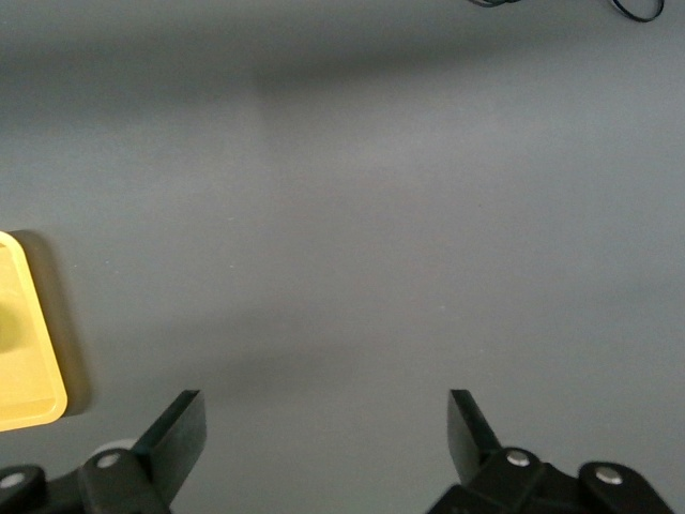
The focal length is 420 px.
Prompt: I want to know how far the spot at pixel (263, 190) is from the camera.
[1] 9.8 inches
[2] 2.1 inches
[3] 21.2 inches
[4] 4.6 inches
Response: 3

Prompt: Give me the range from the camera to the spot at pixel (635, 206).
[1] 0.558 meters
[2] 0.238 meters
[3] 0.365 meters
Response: 1

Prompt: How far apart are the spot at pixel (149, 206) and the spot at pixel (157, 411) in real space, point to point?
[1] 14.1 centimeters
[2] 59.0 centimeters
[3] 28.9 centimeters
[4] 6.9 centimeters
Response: 3

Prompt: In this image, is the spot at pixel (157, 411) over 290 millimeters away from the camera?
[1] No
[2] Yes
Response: 2

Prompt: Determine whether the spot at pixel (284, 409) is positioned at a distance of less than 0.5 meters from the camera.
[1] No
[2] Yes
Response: 1

